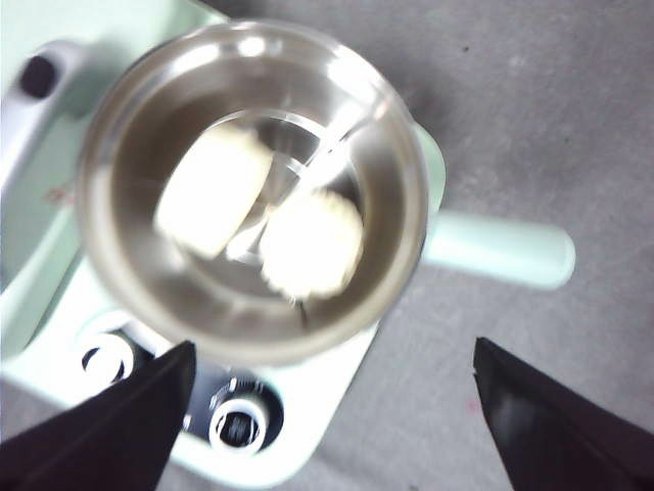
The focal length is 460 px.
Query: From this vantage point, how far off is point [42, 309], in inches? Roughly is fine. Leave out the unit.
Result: 11
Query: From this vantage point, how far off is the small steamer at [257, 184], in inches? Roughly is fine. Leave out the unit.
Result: 9
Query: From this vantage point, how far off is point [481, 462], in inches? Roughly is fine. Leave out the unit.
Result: 14
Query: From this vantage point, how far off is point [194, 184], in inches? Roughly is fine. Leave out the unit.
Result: 8
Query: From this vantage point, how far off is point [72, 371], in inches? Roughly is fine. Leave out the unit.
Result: 11
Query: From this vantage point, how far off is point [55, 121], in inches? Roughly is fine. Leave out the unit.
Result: 8
